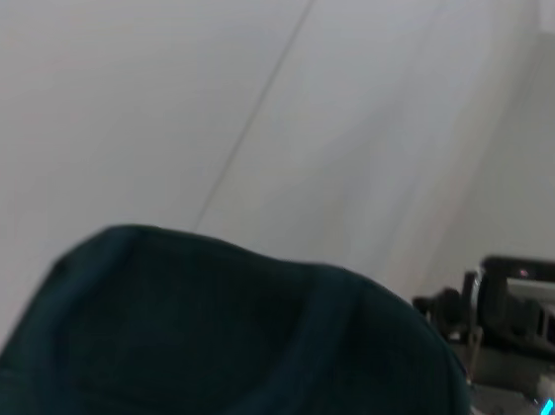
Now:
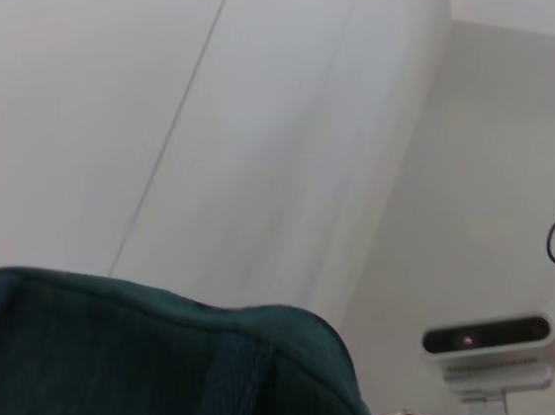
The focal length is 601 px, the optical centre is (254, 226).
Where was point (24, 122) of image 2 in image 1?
[118, 104]
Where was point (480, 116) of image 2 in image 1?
out of view
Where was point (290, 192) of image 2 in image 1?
[355, 189]
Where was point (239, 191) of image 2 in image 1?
[306, 184]
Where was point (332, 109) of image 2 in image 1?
[404, 110]
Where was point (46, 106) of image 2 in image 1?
[138, 91]
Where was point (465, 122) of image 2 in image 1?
[542, 133]
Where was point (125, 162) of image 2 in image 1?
[202, 147]
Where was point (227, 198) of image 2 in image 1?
[293, 189]
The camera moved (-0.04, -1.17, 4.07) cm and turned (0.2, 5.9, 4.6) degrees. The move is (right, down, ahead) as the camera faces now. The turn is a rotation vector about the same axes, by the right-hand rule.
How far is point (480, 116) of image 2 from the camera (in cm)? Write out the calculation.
Match in image 1: out of view, so can't triangulate
Estimated depth ≈ 170.3 cm
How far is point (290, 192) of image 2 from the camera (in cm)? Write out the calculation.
Match in image 1: (355, 189)
Lens distortion: small
Corrected for the turn = (355, 189) rotated by (-0.2, -5.9, -4.6) degrees = (289, 186)
Shift in y = 186 − 192 = -6 px, too small to triangulate
Estimated depth ≈ 107.1 cm
